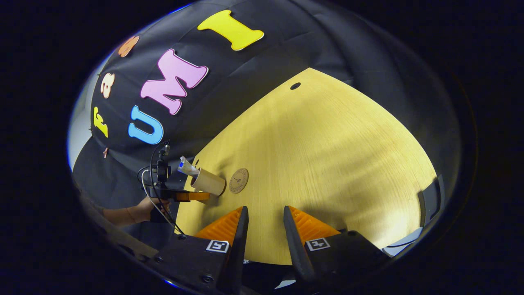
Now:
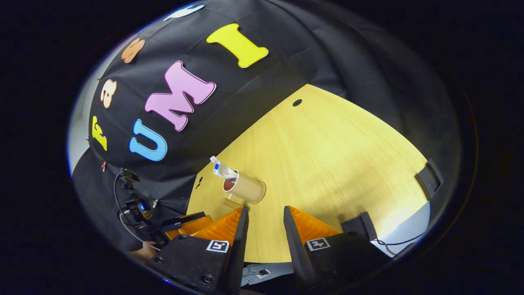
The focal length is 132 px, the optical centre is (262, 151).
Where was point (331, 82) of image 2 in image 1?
[336, 67]
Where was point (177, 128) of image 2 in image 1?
[171, 112]
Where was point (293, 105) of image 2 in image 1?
[290, 88]
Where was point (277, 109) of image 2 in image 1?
[274, 92]
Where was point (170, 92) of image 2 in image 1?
[163, 78]
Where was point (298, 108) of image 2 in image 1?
[295, 92]
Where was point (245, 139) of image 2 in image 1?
[239, 124]
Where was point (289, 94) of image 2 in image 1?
[289, 78]
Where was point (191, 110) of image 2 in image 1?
[184, 93]
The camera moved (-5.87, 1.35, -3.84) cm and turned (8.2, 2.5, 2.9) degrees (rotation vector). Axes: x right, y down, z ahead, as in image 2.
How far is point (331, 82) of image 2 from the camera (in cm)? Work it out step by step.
Match in image 1: (336, 67)
Lens distortion: too large to triangulate
Estimated depth ~ 54.1 cm
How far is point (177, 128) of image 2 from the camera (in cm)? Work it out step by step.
Match in image 1: (171, 112)
Lens distortion: too large to triangulate
Estimated depth ~ 64.0 cm
